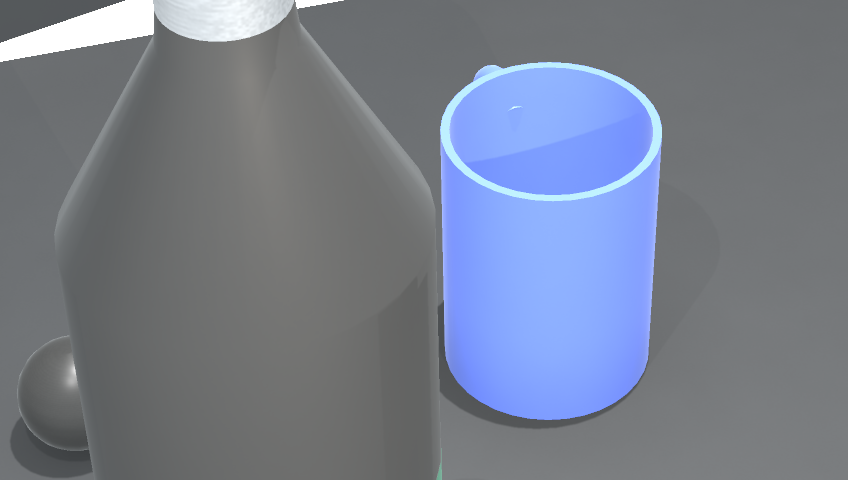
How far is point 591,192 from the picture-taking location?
0.73m

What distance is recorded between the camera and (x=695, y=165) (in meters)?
0.90

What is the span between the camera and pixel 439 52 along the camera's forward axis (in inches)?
37.73

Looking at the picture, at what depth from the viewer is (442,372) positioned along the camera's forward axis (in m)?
0.81

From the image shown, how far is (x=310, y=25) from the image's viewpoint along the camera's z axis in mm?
975

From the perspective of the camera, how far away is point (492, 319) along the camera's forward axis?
0.77 m

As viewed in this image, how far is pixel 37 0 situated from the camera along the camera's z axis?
129.5 centimetres

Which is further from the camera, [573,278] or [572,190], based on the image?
[572,190]

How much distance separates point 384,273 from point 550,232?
0.794 ft

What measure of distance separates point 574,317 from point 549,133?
74 millimetres

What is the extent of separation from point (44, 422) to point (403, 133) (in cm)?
21.9

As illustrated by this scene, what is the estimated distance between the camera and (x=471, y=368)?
797 mm

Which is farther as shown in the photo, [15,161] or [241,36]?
[15,161]

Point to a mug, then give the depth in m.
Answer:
[548, 258], 0.746 m

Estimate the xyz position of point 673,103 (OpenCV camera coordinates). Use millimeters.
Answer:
(102, -56, 929)

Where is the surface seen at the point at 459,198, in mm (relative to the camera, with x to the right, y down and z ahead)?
(12, -14, 751)

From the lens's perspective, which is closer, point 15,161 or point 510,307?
point 510,307

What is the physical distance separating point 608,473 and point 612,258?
0.08 meters
